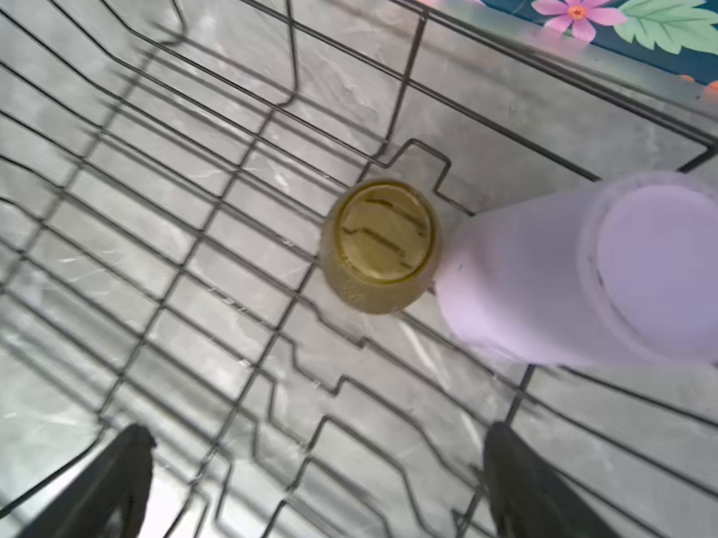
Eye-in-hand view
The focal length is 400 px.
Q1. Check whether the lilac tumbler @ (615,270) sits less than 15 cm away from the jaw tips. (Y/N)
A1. Y.

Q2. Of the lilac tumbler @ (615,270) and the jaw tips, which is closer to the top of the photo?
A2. The lilac tumbler @ (615,270).

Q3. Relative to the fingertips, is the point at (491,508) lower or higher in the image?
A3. Lower.

